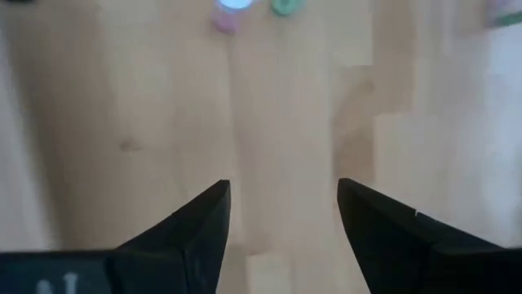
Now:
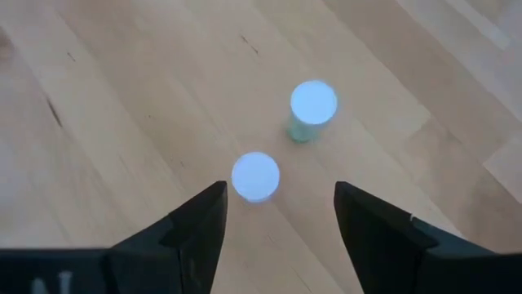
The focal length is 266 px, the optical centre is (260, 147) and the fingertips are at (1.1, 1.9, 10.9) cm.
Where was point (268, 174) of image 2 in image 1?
out of view
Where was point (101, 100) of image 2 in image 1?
out of view
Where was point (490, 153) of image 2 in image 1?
[382, 113]
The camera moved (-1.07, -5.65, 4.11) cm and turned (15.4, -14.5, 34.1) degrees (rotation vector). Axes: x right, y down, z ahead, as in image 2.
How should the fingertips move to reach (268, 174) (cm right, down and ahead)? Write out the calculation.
Match in image 1: out of view, so can't triangulate
Estimated depth ~ 14.6 cm
Right of the camera = (x - centre x) * depth / focal length = (268 - 260) * 14.6 / 266 = 0.4 cm
Down from the camera = (y - centre y) * depth / focal length = (174 - 147) * 14.6 / 266 = 1.5 cm
From the fingertips = (right, down, depth) - fingertips = (0.4, 1.5, 14.6) - (1.1, 1.9, 10.9) = (-0.7, -0.4, 3.7) cm
Between the fingers? no
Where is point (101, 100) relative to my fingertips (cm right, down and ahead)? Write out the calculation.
Match in image 1: out of view, so can't triangulate
Estimated depth ~ 22.8 cm
Right of the camera ~ -13.8 cm
Down from the camera ~ -4.1 cm
From the fingertips = (right, down, depth) - fingertips = (-13.8, -4.1, 22.8) - (1.1, 1.9, 10.9) = (-14.9, -6.0, 11.9) cm
Between the fingers? no
